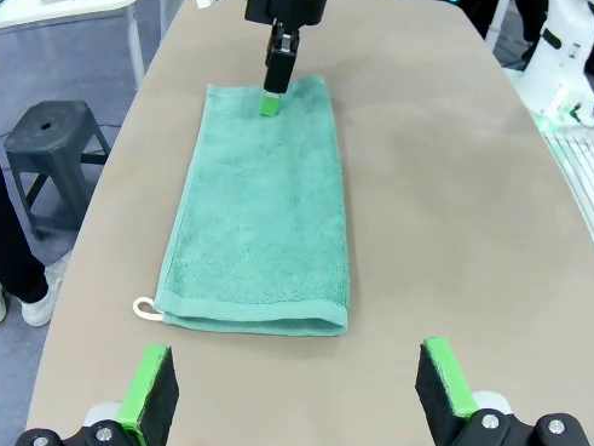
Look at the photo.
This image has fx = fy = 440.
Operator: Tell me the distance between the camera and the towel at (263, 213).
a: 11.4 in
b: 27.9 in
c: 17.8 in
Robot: c
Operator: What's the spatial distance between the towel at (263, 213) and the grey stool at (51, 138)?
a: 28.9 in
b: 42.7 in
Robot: b
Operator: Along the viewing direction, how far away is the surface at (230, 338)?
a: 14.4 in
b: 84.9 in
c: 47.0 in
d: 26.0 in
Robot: a
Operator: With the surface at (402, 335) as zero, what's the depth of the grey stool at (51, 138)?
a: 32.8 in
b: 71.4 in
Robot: a
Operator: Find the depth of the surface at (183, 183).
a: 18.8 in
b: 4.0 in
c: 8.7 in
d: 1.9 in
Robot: a
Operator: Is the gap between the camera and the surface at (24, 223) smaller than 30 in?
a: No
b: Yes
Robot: a
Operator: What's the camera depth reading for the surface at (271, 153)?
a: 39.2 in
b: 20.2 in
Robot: b
